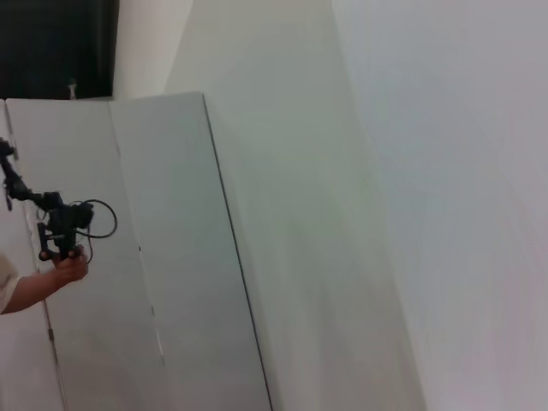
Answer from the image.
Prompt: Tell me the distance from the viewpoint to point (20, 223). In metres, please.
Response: 1.698

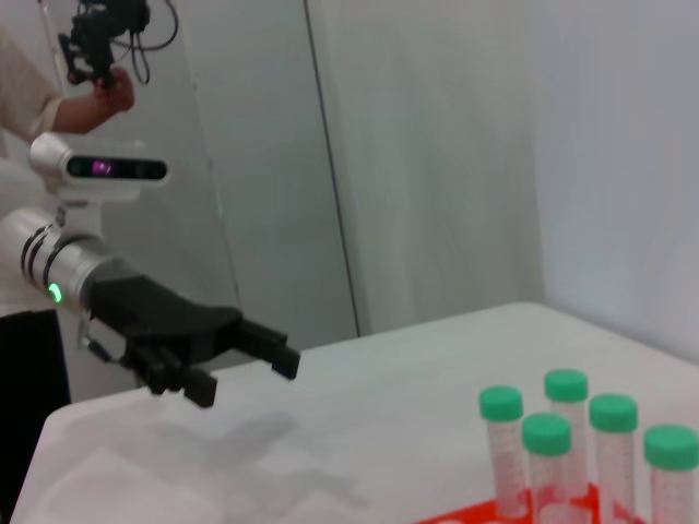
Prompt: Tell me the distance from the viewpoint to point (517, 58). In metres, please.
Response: 0.961

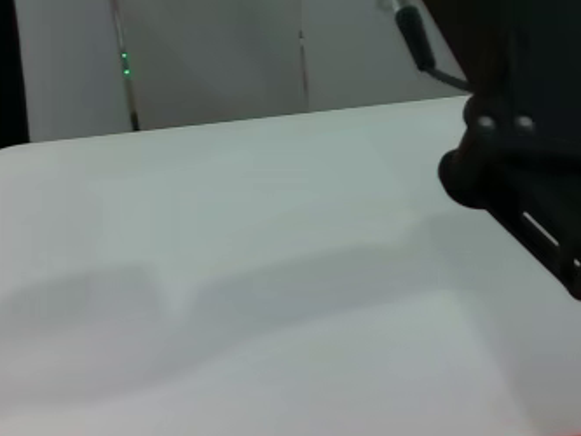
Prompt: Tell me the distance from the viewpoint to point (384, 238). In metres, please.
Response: 0.602

